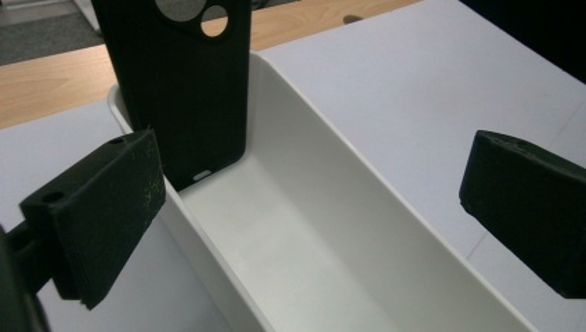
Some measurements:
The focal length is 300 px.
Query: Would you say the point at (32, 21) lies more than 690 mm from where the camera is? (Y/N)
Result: Y
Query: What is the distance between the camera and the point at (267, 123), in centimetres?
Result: Roughly 22.1 cm
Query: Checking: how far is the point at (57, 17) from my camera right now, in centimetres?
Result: Roughly 128.3 cm
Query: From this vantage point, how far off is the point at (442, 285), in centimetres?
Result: Roughly 15.7 cm
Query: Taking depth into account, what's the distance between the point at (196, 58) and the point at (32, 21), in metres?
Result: Roughly 1.575 m
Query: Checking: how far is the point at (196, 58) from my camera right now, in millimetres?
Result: Roughly 169 mm
